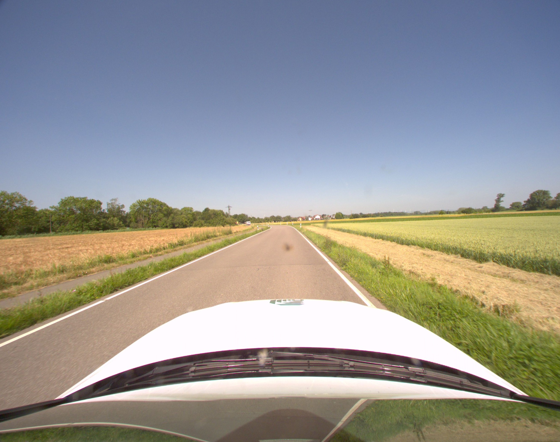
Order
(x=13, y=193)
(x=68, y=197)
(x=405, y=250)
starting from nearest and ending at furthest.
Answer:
1. (x=405, y=250)
2. (x=13, y=193)
3. (x=68, y=197)

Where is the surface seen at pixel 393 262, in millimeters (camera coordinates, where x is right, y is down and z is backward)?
(4171, 1622, -7956)

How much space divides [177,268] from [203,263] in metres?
0.95

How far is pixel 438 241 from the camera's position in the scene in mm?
12349

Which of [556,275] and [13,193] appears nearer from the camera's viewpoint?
[556,275]

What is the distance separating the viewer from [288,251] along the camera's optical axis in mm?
10559

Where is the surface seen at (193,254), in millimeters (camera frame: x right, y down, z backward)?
(-4516, 1701, -10493)

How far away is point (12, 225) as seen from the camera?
6167 cm

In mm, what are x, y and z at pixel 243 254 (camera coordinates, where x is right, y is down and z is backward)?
(-1925, 1640, -10029)

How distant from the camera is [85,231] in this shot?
258 ft

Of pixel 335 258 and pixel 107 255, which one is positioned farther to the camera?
pixel 107 255

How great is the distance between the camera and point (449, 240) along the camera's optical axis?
1207 cm

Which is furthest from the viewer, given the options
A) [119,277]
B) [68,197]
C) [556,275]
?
[68,197]

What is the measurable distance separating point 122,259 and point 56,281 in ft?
13.7

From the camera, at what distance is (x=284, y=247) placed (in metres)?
11.9

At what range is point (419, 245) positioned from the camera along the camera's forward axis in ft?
42.9

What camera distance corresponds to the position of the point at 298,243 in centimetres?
1430

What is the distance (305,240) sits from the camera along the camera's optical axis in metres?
16.2

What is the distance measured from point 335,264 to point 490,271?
563 cm

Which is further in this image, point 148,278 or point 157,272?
point 157,272

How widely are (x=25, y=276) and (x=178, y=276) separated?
610 cm

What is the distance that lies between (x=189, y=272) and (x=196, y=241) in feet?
49.5

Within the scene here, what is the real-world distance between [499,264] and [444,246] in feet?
10.2
